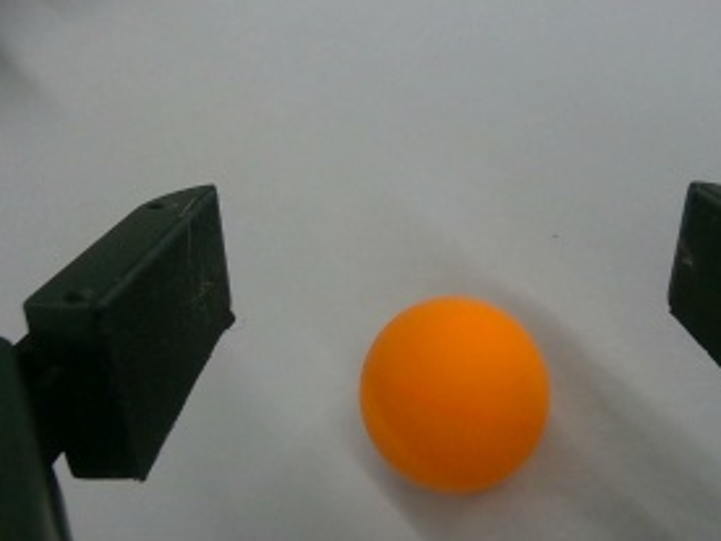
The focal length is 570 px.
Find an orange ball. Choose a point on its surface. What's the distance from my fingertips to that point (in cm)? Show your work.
Where the fingertips would meet: pixel (453, 270), depth ≈ 11.2 cm
Orange ball: pixel (453, 377), depth ≈ 10.8 cm
Ahead = object depth − fingertip depth = 10.8 − 11.2 = -0.4 cm
Right of the fingertips ≈ 0.0 cm
Down from the fingertips ≈ 2.0 cm
Distance = √(ahead² + right² + down²) = √((-0.4)² + 0.0² + 2.0²) = 2.0 cm
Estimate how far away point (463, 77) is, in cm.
19.8
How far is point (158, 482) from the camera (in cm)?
14.1
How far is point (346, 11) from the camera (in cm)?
23.2
